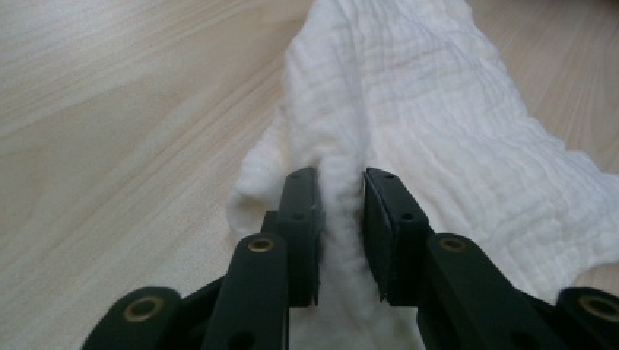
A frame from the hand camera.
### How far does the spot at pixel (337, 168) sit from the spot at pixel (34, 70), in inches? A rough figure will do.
5 in

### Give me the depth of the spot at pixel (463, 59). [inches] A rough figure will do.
6 in

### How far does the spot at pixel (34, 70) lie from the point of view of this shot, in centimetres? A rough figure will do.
13 cm

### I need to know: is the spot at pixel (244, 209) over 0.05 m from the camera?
yes

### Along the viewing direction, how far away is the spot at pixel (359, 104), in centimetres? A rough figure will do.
12 cm

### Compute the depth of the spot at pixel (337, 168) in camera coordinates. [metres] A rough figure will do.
0.10 m

